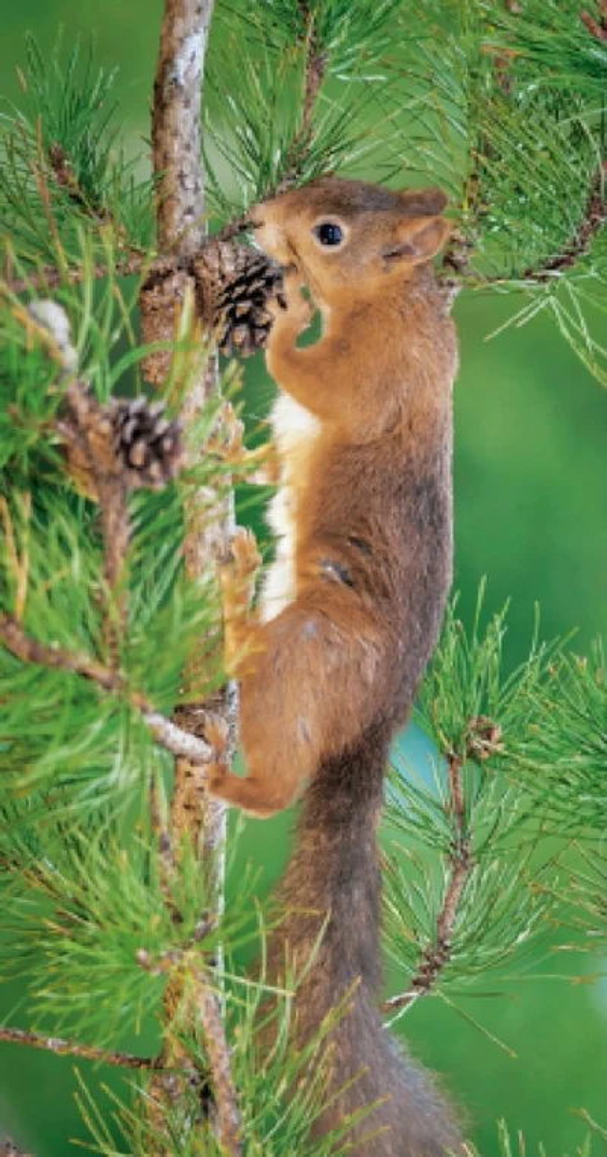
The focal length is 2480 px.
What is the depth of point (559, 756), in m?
0.884
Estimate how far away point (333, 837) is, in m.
0.897
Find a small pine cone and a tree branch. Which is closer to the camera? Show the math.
Small pine cone: at (237, 295), depth ≈ 87.4 cm
Tree branch: at (451, 898), depth ≈ 97.6 cm
Compare the depths: 87.4 < 97.6
Answer: small pine cone
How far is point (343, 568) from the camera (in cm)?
92.2
